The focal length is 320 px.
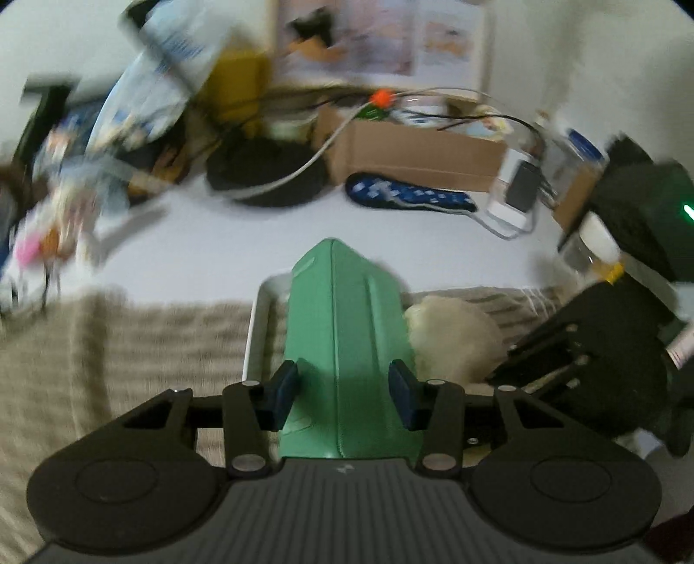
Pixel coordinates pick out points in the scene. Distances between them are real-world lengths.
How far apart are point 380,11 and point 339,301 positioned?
0.479 m

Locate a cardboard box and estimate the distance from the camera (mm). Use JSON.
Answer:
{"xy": [412, 152], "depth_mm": 411}

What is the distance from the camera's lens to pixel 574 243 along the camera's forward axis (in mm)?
339

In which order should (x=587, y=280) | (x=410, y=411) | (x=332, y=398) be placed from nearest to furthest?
(x=410, y=411)
(x=332, y=398)
(x=587, y=280)

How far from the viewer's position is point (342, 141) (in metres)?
0.382

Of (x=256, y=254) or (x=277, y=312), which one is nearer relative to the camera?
(x=277, y=312)

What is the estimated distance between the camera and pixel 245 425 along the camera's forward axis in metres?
0.074

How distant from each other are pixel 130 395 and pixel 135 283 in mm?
117

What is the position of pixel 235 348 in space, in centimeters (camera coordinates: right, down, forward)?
(-8.3, 4.6, 23.6)

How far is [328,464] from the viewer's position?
0.059 metres

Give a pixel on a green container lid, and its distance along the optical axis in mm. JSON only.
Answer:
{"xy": [344, 347], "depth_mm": 161}

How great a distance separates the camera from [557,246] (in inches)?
17.16

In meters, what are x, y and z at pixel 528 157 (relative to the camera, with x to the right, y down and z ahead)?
(0.299, -0.213, 0.434)

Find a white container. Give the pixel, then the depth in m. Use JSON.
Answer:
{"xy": [256, 329], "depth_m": 0.243}

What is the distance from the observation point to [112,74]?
338 mm

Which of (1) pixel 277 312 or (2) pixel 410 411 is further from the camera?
(1) pixel 277 312

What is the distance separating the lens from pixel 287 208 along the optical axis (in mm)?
374

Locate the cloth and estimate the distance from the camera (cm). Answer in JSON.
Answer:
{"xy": [451, 339], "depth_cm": 19.5}

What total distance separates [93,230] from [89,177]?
7.7 cm

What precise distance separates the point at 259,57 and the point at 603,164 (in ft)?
1.990

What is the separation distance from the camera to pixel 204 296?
270mm
